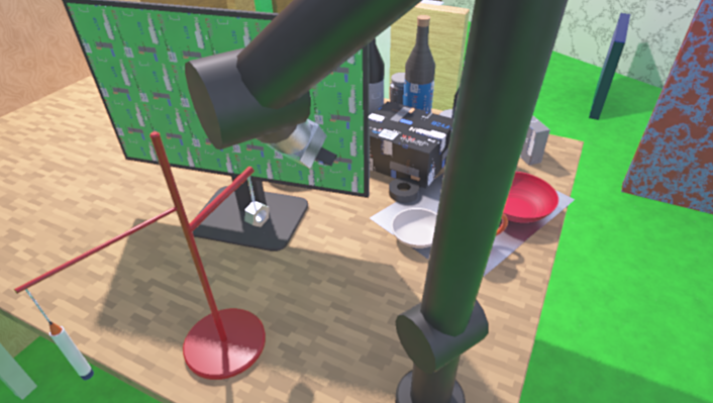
**Question:** How far are the marker seen at <70, 350> and the bowl seen at <414, 226> from each other? [millimetres] Answer in JSON.
**Answer:** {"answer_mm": 641}

**Question:** Length of the straight line joining pixel <576, 212> and pixel <206, 80>? [millimetres] Answer in JSON.
**Answer:** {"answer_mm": 2108}

**Question:** Looking at this photo, what's the depth of the box seen at <408, 142>? [millimetres] Answer in JSON.
**Answer:** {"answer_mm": 1063}

**Question:** Report the depth value at the bowl seen at <414, 226>. [millimetres] Answer in JSON.
**Answer:** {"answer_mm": 985}

**Question:** What's the z-distance of the marker seen at <70, 350> from the camera? [millimetres] Answer in JSON.
**Answer:** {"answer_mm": 532}

